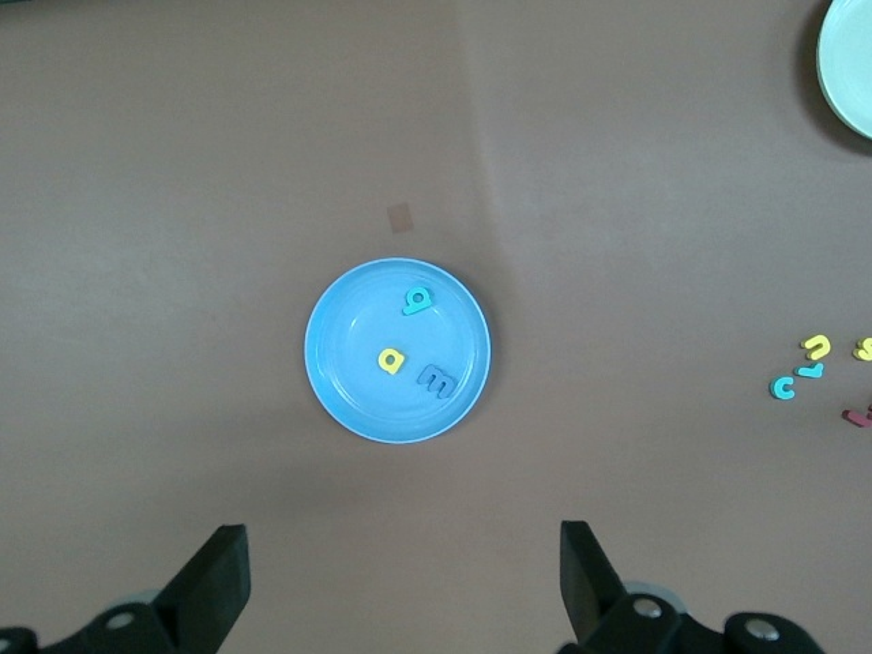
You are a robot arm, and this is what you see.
From the camera, how far is the pale green plate located at <848, 75> (m)? -> 0.543 meters from the camera.
Ignore everything else; how wide is the blue plate located at <344, 334> (m)? -> My estimate is 0.198 meters.
Report the depth value at the blue plate located at <344, 334>. Report lengths in m. -> Depth: 0.573 meters.
